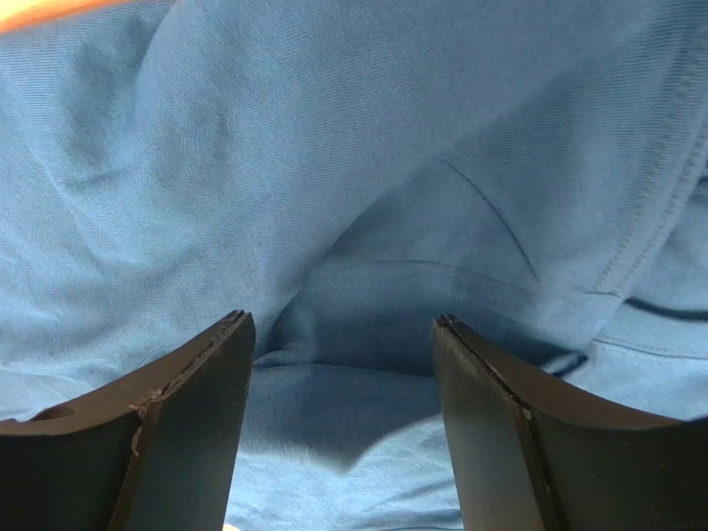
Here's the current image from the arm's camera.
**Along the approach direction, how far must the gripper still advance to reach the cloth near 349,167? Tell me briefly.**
The axial distance from the jaws to the cloth near 349,167 is 3.0cm.

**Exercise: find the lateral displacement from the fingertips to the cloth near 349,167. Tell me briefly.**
Laterally, the cloth near 349,167 lies away from the gripper tips by 0.3cm right.

